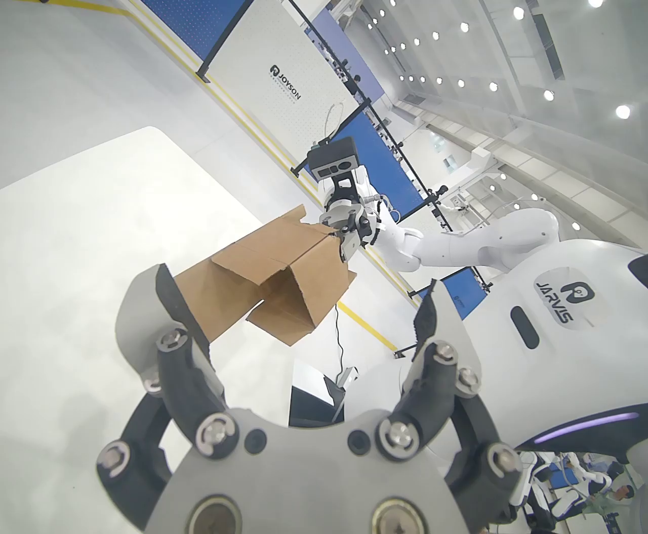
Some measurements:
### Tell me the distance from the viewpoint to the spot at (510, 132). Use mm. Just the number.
4955

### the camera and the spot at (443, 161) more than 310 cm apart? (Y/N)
Y

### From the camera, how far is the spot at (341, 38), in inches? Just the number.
147.7

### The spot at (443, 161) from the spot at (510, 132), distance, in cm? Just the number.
142.7

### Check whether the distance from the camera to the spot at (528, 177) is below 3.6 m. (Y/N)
N

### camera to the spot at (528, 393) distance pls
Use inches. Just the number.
11.8

